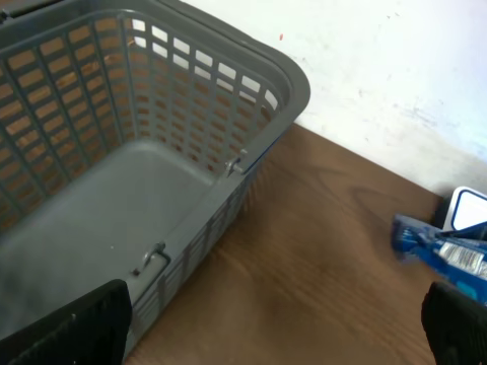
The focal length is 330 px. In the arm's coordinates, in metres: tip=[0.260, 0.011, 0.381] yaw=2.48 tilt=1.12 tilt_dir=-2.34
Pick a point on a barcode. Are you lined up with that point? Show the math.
Barcode: at (463, 258)
Spot straight below the gripper: below the picture
Error right in the picture ≈ 0.179 m
Error up in the picture ≈ 0.080 m
Picture right, in the arm's axes = (cos(yaw), sin(yaw)) = (cos(2.48), sin(2.48)) = (-0.789, 0.614)
Picture up, in the arm's axes = (-sin(yaw), cos(yaw)) = (-0.614, -0.789)
Move = error right * picture right + error up * picture up = 0.179 * (-0.789, 0.614) + 0.080 * (-0.614, -0.789) = (-0.190, 0.047) m
New position = tip + move = (0.260, 0.011) + (-0.190, 0.047) = (0.070, 0.058) m
Length of the move = sqrt((-0.190)^2 + 0.047^2) = 0.196 m
Lined up (within 0.02 m)? 0.196 >= 0.02, so no
